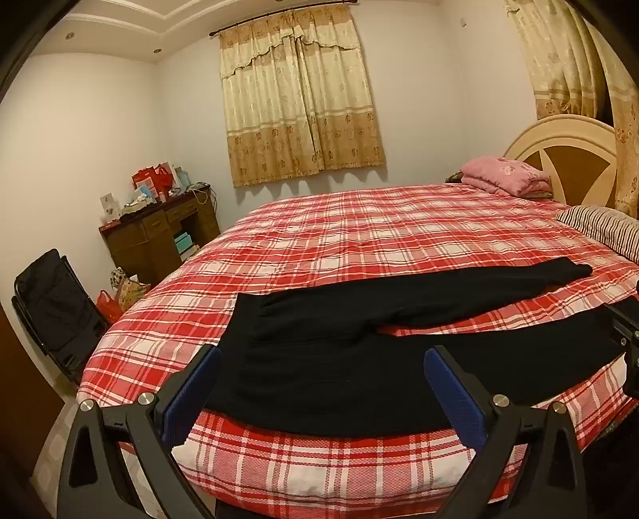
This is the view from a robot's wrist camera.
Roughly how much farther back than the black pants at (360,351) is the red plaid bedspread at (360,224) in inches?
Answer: Estimated 21.6 inches.
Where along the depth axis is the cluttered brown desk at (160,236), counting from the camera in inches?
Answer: Maybe 65.3 inches.
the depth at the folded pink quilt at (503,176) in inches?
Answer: Maybe 40.1 inches.
